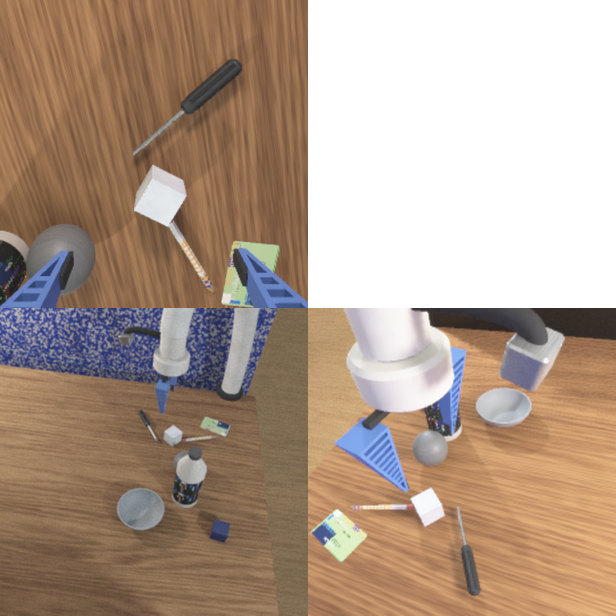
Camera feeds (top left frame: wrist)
<question>Say whether the arm needs to shift left or right to align with the pencil. Reply in plain English.</question>
<answer>From what I can see, right.</answer>
<question>Tell me the along-axis distance from the gripper's tips to the pencil. Reply in plain English.</question>
<answer>Estimated 14.4 cm.</answer>
<question>I'm aiming for the ball: left or right from here? Reply in plain English.</question>
<answer>That's left.</answer>
<question>The card within 51 cm of the fingers' ends? True or false?</question>
<answer>true</answer>
<question>Estimate how far from the lens the screwdriver is. Reply in plain English.</question>
<answer>28.0 cm or so.</answer>
<question>If I'm looking through this camera, how far away is the ball? Reply in plain English.</question>
<answer>That's 28.0 cm.</answer>
<question>Please report the distance between the fingertips and the cube. Reply in plain English.</question>
<answer>That's about 11.5 cm.</answer>
